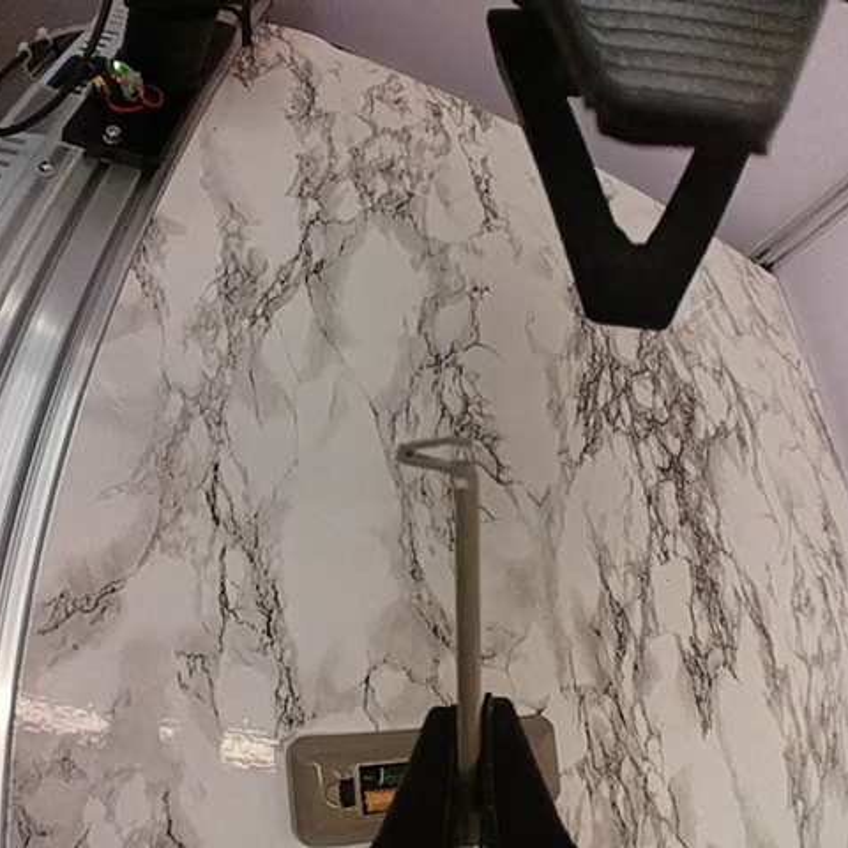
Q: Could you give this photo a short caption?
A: Robot gripper holding a thin hooked stick
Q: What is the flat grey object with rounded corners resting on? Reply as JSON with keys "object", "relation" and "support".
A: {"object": "flat grey object with rounded corners", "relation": "on", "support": "marble-patterned tabletop"}
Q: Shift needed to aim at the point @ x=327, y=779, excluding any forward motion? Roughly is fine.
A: left 5 cm; down 13 cm
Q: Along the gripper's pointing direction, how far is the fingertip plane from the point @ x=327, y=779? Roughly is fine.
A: 6 cm
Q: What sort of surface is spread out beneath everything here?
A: A white marble-patterned tabletop with dark veins
